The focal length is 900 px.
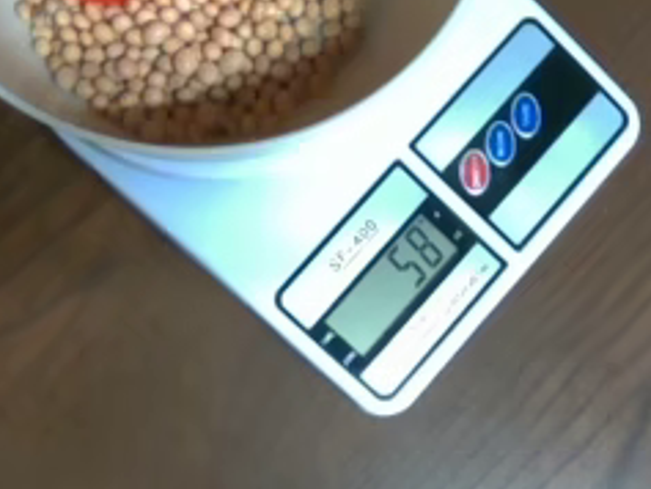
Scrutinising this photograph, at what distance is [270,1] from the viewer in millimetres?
301

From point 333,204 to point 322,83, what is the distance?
0.042m

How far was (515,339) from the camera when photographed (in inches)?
13.11

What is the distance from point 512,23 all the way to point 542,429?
0.150 metres

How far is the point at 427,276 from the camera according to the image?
317mm

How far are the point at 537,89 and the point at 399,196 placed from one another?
0.214 ft

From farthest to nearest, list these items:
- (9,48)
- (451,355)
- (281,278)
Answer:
1. (451,355)
2. (281,278)
3. (9,48)

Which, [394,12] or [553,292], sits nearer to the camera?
[394,12]

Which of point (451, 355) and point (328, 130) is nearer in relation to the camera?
point (328, 130)

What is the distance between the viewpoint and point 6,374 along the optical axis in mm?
319

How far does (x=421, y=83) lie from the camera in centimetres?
32.4

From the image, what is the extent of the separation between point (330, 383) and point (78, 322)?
9.4cm

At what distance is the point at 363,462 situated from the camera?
32.1 cm

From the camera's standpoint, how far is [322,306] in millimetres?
310

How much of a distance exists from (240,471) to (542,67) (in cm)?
18.3

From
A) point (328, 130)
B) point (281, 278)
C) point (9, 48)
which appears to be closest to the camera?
point (328, 130)

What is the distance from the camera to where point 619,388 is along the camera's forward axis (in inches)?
13.09

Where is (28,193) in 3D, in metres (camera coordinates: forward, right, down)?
(0.330, -0.108, -0.018)

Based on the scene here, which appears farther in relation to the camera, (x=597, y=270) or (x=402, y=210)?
(x=597, y=270)

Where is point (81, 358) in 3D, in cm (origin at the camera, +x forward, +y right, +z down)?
(32.1, -8.8, 4.1)

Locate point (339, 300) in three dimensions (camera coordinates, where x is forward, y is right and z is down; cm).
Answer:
(31.1, 0.5, 2.0)

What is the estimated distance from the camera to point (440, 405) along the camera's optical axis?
0.327m

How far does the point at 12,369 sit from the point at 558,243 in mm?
207
